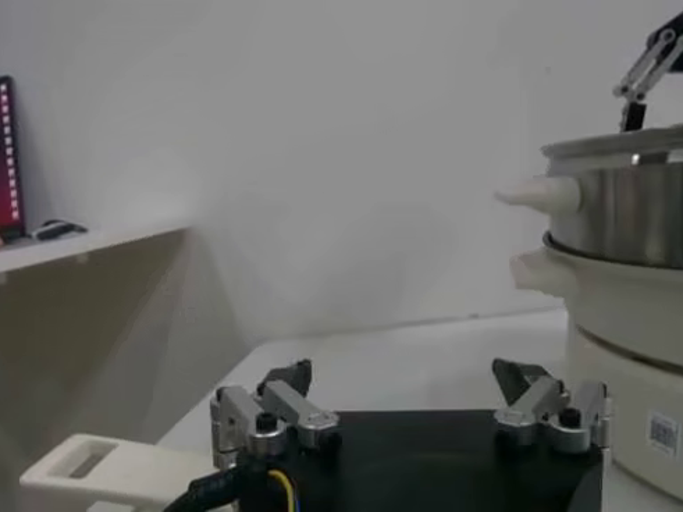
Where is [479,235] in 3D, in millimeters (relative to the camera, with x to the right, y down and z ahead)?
(194, -28, 629)

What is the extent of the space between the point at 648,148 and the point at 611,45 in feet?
1.387

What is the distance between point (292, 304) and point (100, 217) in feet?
1.095

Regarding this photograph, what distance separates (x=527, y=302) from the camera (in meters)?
0.632

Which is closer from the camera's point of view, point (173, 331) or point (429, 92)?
point (429, 92)

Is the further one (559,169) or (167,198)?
(167,198)

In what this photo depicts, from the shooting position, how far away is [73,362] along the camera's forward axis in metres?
0.821

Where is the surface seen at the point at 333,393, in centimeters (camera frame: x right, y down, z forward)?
(-0.8, 15.3, 51.1)

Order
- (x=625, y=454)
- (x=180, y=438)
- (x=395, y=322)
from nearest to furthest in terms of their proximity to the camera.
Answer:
(x=625, y=454) → (x=180, y=438) → (x=395, y=322)

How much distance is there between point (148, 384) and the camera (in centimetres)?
80.0

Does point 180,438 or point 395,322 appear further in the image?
point 395,322

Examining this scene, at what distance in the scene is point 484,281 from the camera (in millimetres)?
640

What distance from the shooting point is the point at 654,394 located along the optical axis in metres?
0.249

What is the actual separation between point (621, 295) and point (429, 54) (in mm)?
447

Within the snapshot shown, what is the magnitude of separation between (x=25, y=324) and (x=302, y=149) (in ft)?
1.897

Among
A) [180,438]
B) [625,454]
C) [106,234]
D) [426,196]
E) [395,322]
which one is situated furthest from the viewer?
[395,322]

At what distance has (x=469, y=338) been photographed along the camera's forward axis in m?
0.584

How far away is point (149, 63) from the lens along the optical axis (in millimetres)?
682

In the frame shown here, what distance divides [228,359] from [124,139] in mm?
374

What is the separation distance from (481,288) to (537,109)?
254mm

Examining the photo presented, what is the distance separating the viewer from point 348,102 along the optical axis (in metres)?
0.631

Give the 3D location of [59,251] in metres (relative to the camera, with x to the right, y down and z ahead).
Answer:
(-0.290, -0.005, 0.495)

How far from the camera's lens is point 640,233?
234 mm
